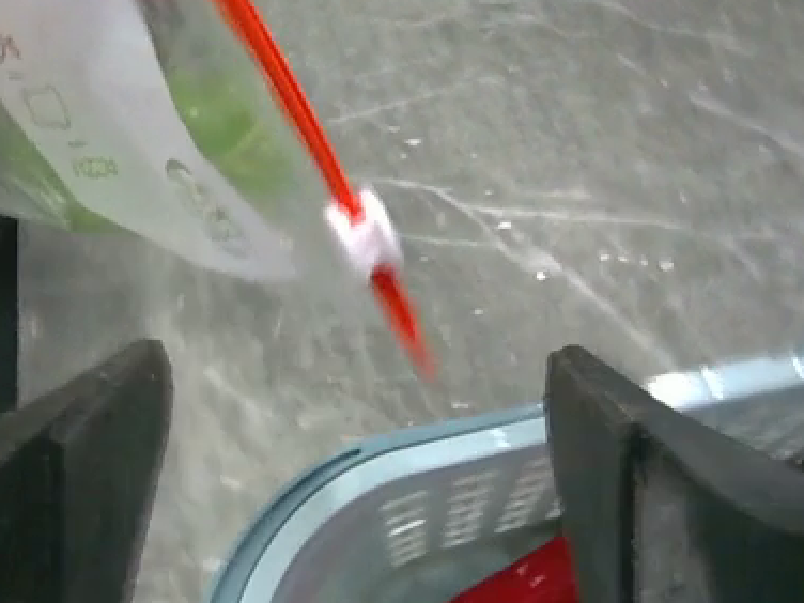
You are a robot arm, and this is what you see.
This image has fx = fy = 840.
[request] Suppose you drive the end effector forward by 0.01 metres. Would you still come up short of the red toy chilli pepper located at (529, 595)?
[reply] yes
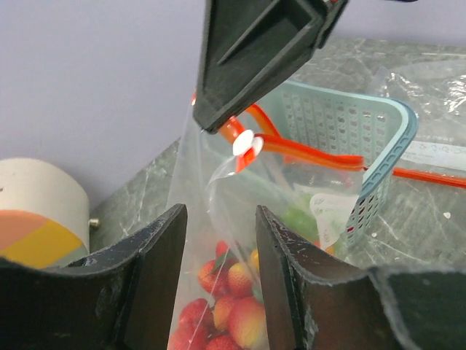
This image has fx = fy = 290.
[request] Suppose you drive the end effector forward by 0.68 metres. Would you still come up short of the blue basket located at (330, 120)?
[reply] no
